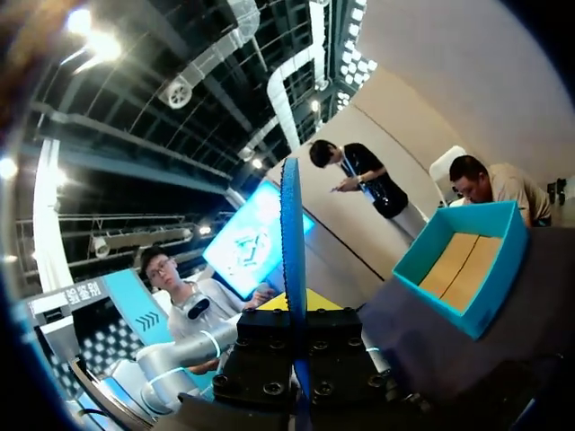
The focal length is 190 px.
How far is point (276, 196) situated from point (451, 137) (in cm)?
189.8

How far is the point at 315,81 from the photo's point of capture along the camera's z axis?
515.7 centimetres

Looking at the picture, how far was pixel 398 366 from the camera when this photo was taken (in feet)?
1.182

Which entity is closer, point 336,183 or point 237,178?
point 336,183

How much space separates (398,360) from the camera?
38.3 cm

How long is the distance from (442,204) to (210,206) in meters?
6.779

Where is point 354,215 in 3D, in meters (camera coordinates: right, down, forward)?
(0.568, -0.051, 1.937)

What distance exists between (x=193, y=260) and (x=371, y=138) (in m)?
6.699

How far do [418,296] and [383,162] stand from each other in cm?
186.9

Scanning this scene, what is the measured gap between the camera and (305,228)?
5.881 feet

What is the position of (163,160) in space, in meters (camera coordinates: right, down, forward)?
(-3.953, -1.744, 4.193)

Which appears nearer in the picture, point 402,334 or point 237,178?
point 402,334

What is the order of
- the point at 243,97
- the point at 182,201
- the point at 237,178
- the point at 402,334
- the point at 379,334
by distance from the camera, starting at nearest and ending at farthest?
the point at 402,334 < the point at 379,334 < the point at 243,97 < the point at 182,201 < the point at 237,178

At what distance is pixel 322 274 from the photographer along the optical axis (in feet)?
6.381

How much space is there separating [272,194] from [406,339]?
162.4 cm

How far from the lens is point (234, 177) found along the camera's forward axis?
654.4cm

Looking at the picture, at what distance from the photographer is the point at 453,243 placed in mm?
531

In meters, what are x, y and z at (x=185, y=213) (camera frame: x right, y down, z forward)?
(-4.140, -0.272, 5.928)

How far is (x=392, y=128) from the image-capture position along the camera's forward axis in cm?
192.7

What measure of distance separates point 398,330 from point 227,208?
262.50 inches

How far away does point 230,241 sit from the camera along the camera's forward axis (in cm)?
178.1

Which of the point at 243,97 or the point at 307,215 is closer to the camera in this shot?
the point at 307,215

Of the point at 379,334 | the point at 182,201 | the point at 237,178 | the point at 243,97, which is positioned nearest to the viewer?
the point at 379,334
